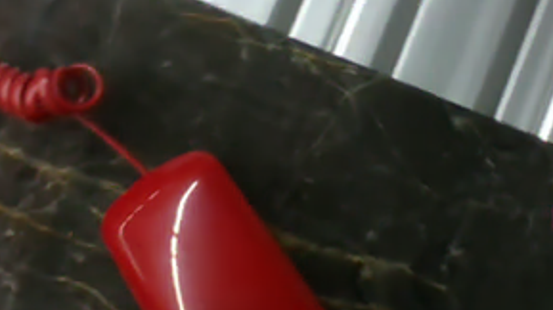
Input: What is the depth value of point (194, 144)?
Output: 302 millimetres
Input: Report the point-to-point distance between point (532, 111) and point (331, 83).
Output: 73 millimetres
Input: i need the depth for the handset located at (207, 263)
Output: 269 millimetres
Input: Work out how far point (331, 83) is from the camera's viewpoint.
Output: 303 millimetres
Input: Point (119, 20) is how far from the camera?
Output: 305 millimetres
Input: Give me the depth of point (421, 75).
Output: 304 millimetres
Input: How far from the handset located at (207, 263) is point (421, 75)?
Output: 101 millimetres
